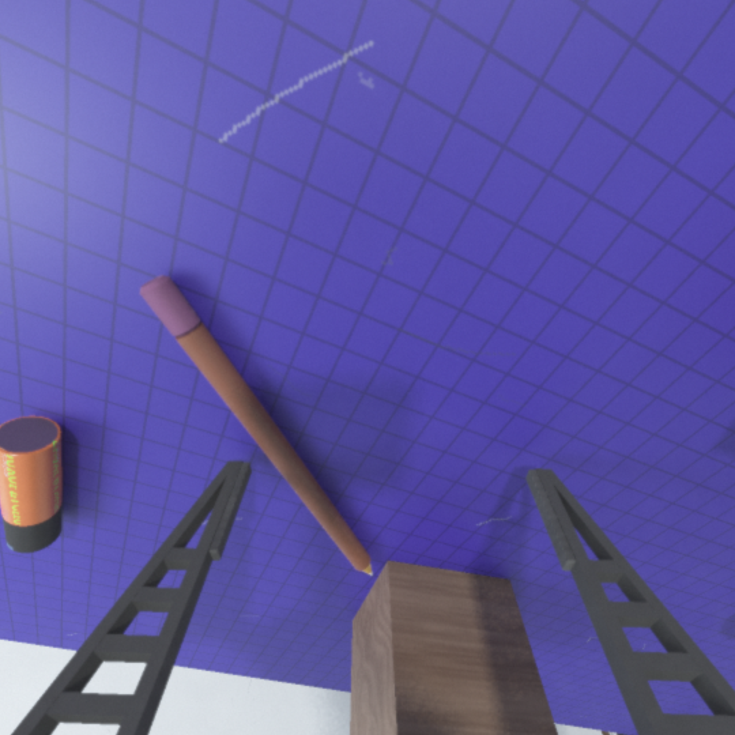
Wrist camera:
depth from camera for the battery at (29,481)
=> 105 mm
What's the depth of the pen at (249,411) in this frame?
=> 100 mm
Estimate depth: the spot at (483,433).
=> 113 mm
